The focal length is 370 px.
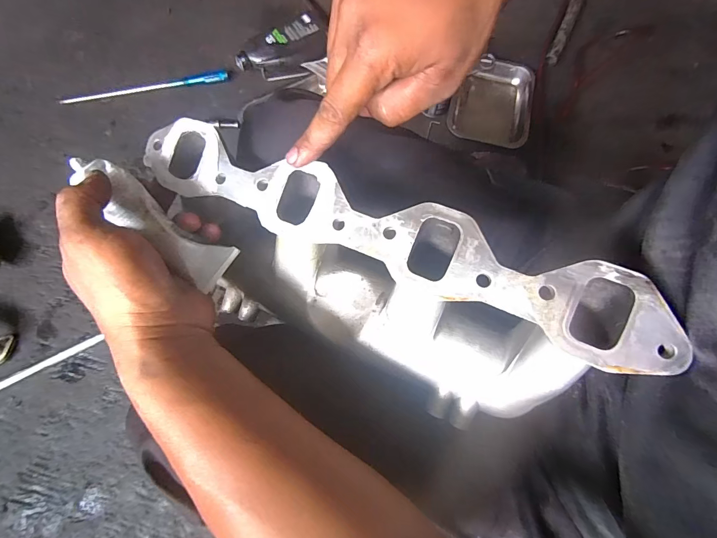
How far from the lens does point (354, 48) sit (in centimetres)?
21.2

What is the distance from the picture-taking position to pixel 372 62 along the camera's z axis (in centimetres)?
21.3

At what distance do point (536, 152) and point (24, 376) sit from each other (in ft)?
3.876

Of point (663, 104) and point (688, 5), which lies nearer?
point (663, 104)

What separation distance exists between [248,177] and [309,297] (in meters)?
0.108

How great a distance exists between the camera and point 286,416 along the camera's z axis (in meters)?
0.240

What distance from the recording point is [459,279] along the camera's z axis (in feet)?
0.786

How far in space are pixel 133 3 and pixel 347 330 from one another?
1.183m

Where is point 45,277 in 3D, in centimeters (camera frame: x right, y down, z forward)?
(-64.6, 1.7, 75.5)

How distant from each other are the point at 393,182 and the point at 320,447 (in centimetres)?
21.8

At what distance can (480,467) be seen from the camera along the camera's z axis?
33.2cm

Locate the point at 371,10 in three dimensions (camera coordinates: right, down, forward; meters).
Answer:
(0.007, -0.143, 0.203)

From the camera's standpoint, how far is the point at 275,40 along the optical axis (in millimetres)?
875

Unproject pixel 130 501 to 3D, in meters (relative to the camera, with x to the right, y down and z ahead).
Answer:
(-0.408, 0.416, 0.655)

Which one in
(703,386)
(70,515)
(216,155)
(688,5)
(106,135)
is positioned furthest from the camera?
(688,5)

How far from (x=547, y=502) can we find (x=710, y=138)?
0.297 meters

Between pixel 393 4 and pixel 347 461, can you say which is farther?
pixel 347 461

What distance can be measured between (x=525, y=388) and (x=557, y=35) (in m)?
1.048

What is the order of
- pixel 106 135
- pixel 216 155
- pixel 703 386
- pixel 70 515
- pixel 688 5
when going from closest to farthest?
pixel 703 386
pixel 216 155
pixel 70 515
pixel 106 135
pixel 688 5

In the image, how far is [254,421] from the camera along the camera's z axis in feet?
0.727

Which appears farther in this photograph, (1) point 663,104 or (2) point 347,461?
(1) point 663,104

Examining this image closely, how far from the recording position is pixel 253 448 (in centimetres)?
20.8

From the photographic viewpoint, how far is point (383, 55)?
21.0 cm
